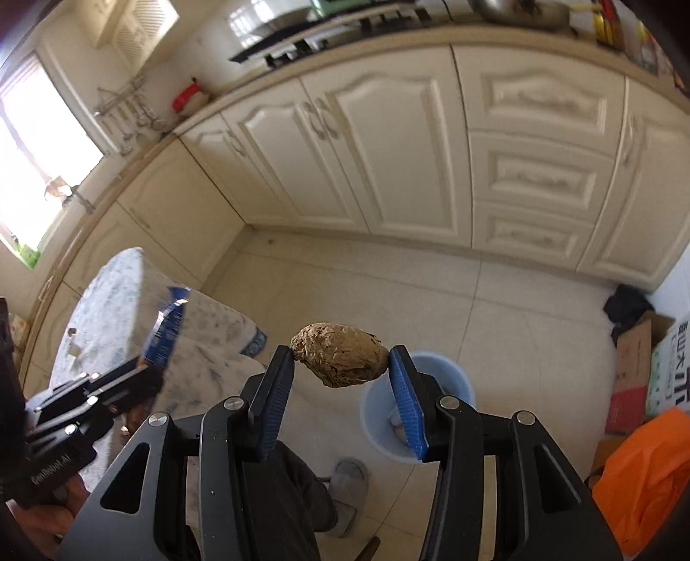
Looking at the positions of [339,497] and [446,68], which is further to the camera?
[339,497]

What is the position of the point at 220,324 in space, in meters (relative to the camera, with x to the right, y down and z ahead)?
(-0.214, 0.074, 0.446)

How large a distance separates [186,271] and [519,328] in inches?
57.68

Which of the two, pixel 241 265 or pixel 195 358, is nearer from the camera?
pixel 195 358

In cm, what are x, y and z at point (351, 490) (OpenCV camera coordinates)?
(3.4, 57.5, 57.7)

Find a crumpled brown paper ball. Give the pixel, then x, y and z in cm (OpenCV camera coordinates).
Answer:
[339,360], at (0.0, 3.3, 11.2)

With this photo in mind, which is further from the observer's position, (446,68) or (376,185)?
(376,185)

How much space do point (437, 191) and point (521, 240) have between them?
1.056 ft

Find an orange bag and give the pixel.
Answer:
(647,471)

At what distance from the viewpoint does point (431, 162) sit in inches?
25.38

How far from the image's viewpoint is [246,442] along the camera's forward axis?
0.209 feet

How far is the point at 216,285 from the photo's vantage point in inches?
54.44

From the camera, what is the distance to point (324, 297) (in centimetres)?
107.1

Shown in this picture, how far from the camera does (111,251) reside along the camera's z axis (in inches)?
33.15

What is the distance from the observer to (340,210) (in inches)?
40.24

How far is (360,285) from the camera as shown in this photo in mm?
1039

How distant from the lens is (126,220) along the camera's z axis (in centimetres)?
87.5

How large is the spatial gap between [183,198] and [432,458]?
1.384m

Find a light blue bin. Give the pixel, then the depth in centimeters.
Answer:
[457, 382], 54.9 centimeters

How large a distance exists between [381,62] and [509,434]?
671 millimetres
